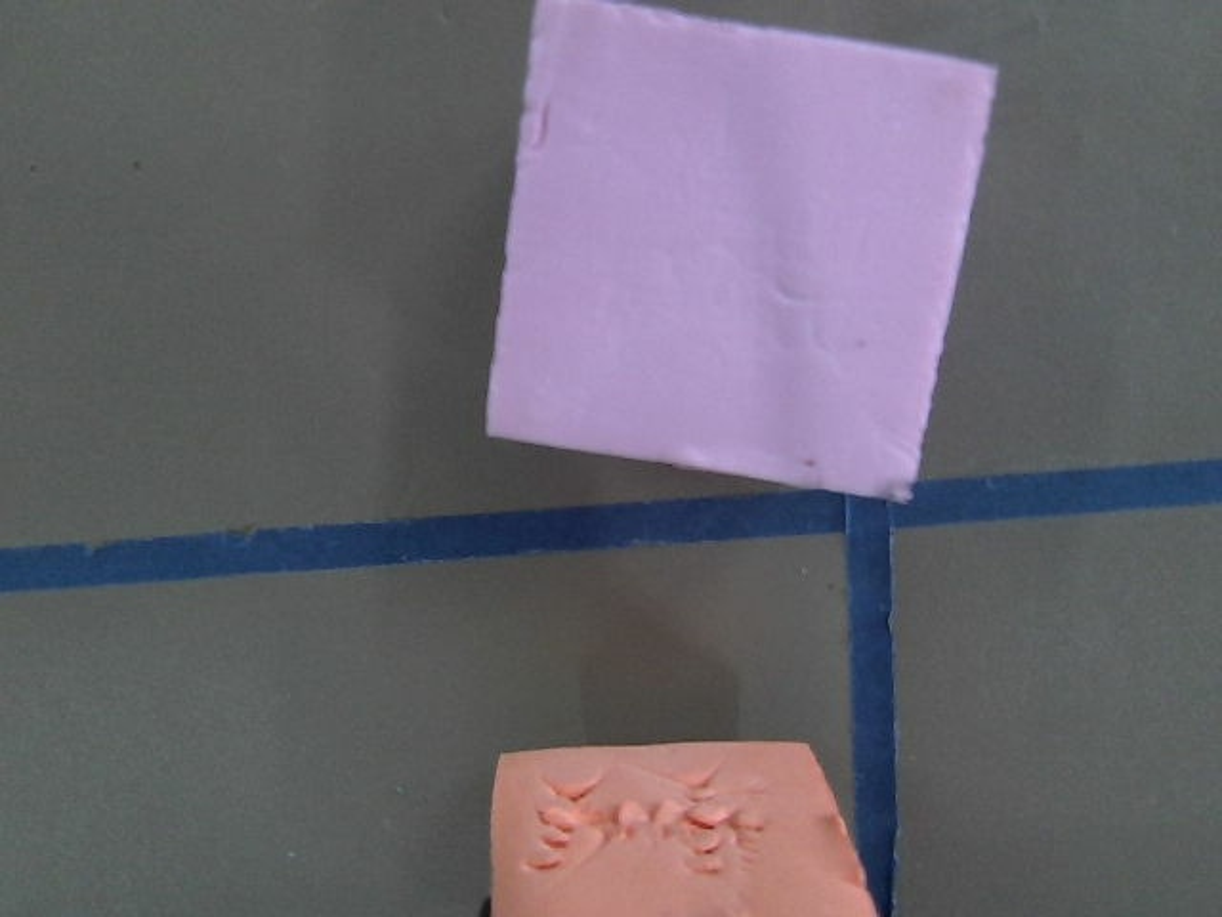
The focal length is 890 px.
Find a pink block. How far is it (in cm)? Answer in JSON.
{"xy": [745, 199], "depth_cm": 11.9}
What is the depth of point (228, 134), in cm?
17.4
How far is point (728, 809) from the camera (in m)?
0.14
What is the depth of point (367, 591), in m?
0.19
